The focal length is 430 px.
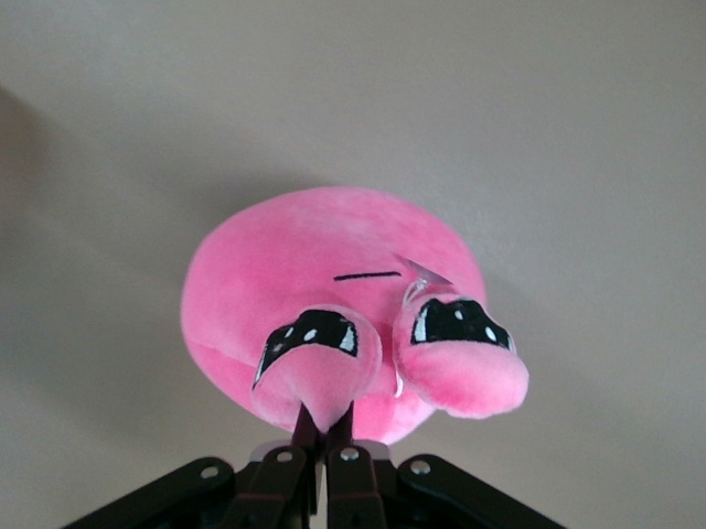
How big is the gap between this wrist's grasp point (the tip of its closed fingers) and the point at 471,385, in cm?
5.8

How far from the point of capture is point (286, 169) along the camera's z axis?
380mm

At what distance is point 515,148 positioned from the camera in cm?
36.8

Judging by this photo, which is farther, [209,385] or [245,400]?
[209,385]

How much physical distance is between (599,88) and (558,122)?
4.3 cm

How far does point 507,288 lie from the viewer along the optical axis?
386 millimetres

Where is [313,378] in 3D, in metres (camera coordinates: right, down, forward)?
(-0.015, 0.040, 0.153)

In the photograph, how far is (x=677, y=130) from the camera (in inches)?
14.14

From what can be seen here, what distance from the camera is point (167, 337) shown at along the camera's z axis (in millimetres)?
408

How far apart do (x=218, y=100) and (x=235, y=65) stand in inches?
1.32

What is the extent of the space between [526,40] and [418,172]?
141mm

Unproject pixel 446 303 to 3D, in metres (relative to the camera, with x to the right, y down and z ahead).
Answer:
(0.040, 0.017, 0.190)

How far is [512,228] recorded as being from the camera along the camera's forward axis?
378 mm

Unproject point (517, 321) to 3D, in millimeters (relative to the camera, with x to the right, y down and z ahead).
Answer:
(148, 50, 390)

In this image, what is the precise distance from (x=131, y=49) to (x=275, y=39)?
128mm

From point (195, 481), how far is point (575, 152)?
0.379 metres

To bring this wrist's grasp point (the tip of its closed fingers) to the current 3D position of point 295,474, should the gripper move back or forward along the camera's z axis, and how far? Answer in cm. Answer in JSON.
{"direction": "back", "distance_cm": 5.5}

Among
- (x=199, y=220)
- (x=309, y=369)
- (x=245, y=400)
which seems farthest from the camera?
(x=199, y=220)

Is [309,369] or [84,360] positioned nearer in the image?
[309,369]

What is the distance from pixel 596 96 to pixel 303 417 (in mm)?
366

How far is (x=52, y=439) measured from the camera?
1.406 ft

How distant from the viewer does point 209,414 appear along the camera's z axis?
418 mm

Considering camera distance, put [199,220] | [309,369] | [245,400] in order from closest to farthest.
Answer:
1. [309,369]
2. [245,400]
3. [199,220]

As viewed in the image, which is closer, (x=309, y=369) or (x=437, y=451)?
(x=309, y=369)

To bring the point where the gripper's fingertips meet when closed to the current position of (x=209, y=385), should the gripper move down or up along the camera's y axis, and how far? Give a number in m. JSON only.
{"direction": "down", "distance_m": 0.056}

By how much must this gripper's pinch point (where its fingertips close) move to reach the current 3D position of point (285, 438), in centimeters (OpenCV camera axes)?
(-5.8, 10.9, 25.4)

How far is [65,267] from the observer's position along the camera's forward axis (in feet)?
1.322
